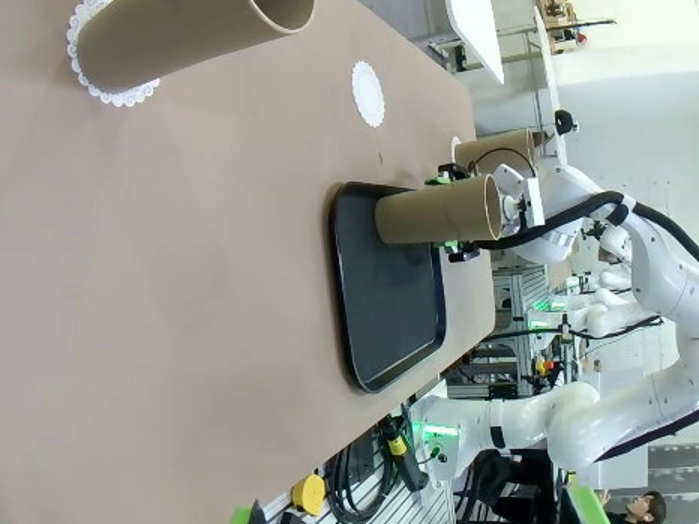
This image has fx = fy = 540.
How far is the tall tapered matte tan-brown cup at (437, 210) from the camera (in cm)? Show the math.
True span ≈ 7.2 cm
Edges: (436, 184), (439, 240)
Apparent span = √((439 - 436)² + (240 - 184)²) = 56 px
Distance = focal length × true span / apparent span = 540 × 7.2 / 56 = 69.4 cm
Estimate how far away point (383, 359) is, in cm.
72.5
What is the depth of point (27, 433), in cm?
26.5
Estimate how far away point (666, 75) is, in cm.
377.6
